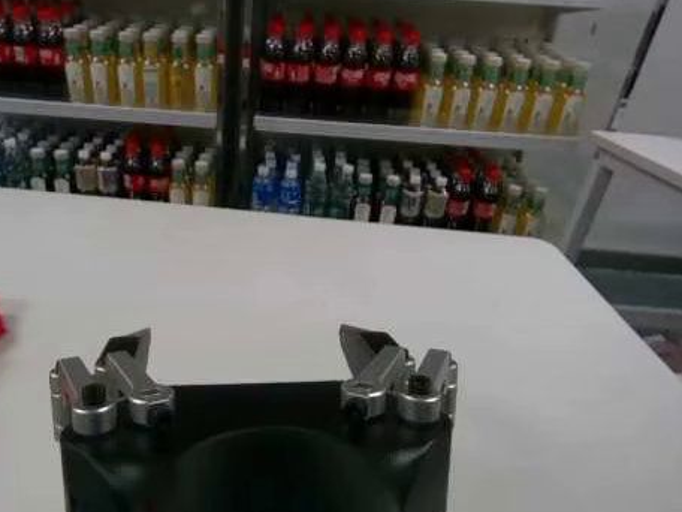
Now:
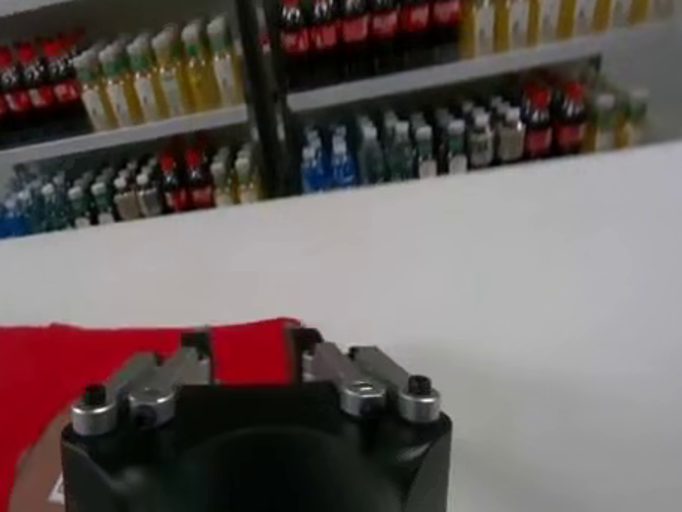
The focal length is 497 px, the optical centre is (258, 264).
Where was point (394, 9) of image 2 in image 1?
[362, 66]
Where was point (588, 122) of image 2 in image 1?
[499, 203]
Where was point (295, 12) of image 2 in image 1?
[277, 45]
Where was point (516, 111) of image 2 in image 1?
[445, 179]
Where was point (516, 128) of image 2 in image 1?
[442, 193]
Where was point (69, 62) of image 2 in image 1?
[60, 30]
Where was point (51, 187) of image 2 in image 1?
[14, 142]
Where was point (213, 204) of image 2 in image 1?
[167, 196]
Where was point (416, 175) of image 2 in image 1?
[352, 214]
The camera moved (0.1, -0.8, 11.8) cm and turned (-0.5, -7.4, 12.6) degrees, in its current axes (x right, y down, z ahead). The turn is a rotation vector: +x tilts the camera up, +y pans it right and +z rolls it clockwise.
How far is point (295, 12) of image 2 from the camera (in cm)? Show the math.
In image 1: (277, 45)
Lens distortion: small
Without the rotation = (277, 45) rotated by (0.5, 7.4, -12.6) degrees = (292, 32)
Disparity in y = 32 - 12 = 20 px
Pixels from centre = 32 - 264 = -232 px
Depth = (focal length * move down - pixels from centre * move ahead) / disparity = (497 * (-0.8) - (-232) * 11.8) / 20 = (-397.6 - (-2737.6)) / 20 = 2340 / 20 = 117.0 cm
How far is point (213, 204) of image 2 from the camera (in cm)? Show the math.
In image 1: (167, 196)
Lens distortion: small
Without the rotation = (167, 196) rotated by (0.5, 7.4, -12.6) degrees = (219, 207)
Disparity in x = 219 - 213 = 6 px, too small to triangulate
Depth by eye ≈ 142.3 cm
